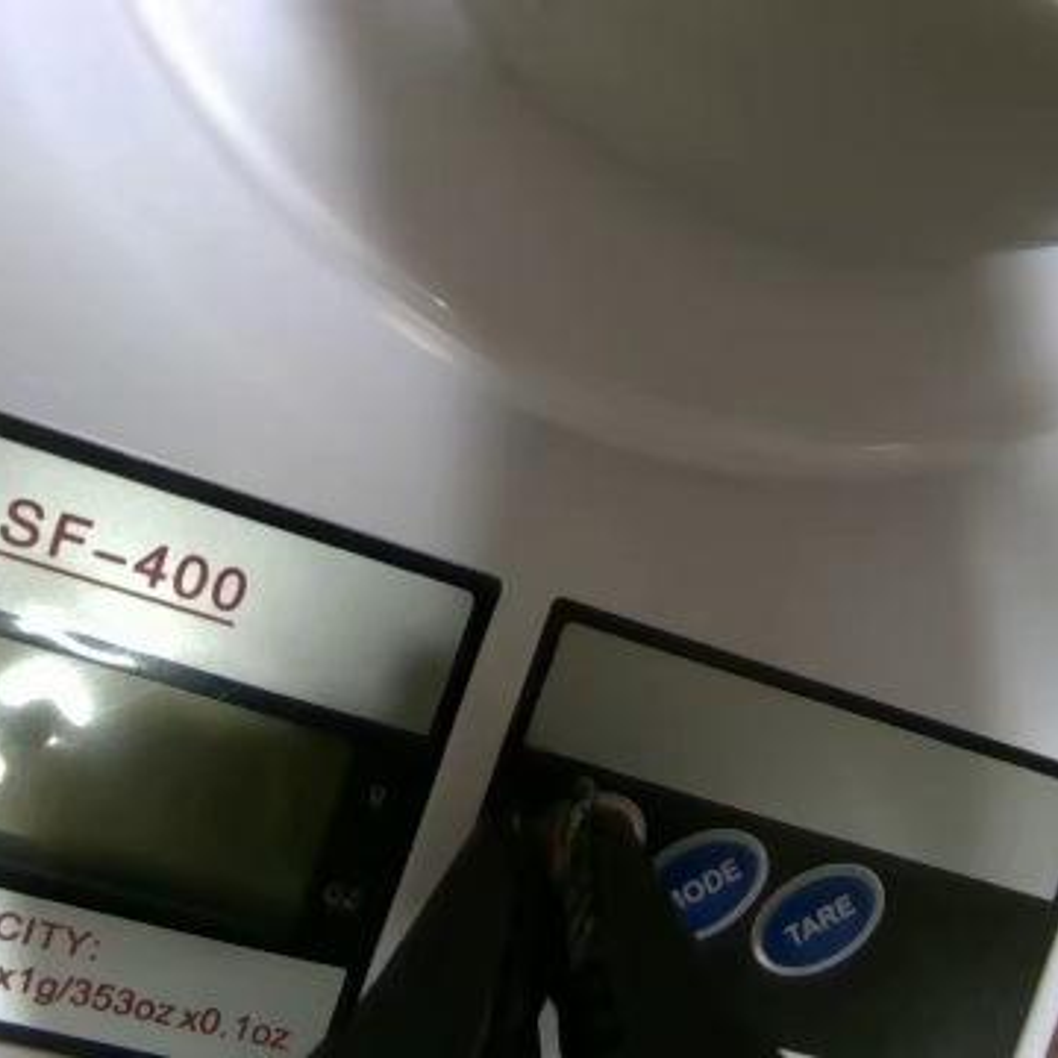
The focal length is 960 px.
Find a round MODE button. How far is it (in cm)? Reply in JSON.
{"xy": [709, 877], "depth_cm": 10.0}
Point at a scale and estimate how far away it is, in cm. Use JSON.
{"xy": [51, 268], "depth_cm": 8.7}
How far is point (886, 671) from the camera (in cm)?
10.3
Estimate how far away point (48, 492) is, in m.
0.087
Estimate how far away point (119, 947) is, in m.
0.090
